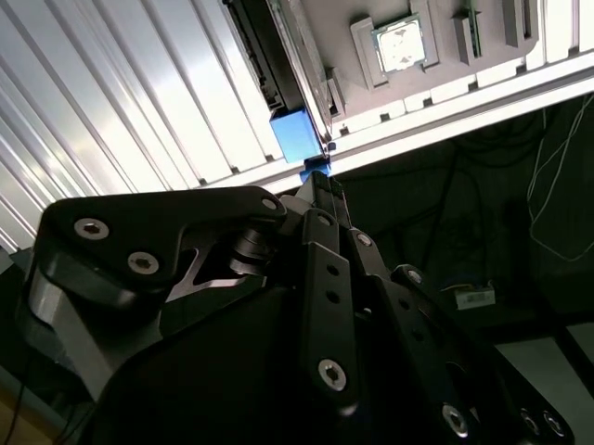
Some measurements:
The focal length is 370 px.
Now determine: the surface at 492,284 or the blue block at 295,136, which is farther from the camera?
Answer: The surface at 492,284.
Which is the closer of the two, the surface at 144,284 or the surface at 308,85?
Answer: The surface at 144,284.
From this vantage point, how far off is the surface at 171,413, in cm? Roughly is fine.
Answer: 5 cm.
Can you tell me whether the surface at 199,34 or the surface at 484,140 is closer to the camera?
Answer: The surface at 199,34.
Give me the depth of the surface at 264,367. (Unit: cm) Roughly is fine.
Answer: 7 cm.
